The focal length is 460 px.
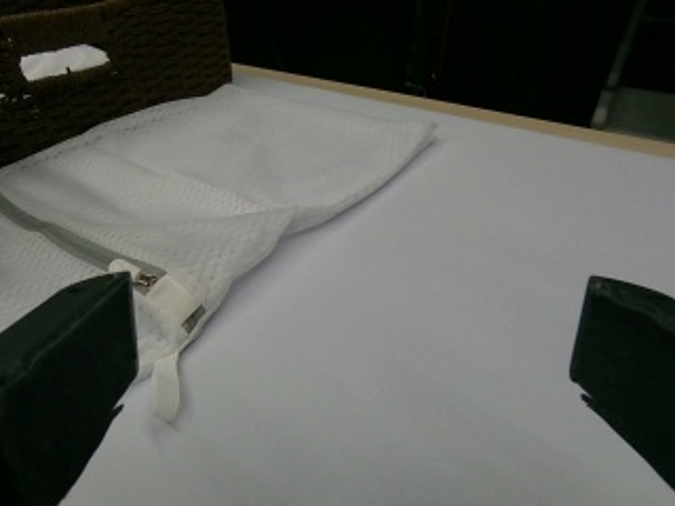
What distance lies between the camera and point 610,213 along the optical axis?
1.022ft

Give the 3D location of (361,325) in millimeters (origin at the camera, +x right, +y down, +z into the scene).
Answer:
(12, 36, 229)

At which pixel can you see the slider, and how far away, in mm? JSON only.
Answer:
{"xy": [146, 279], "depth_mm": 229}

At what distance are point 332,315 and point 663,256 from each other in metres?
0.196

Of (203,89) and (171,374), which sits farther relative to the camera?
(203,89)

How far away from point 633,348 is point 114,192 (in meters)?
0.351

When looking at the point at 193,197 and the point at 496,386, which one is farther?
the point at 193,197

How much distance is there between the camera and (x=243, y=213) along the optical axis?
312 millimetres

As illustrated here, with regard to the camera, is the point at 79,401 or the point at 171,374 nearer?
the point at 79,401

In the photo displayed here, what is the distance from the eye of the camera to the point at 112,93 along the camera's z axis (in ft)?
1.421

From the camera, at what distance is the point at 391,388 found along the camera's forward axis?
0.199 m

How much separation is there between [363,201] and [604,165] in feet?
0.635

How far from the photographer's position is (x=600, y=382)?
8.6 centimetres

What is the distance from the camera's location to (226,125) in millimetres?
445

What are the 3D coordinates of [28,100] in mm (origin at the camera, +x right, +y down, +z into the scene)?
(-265, -131, 374)

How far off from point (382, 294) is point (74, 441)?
7.56 inches

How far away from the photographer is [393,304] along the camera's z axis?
0.241 metres

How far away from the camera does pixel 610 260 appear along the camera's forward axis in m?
0.272
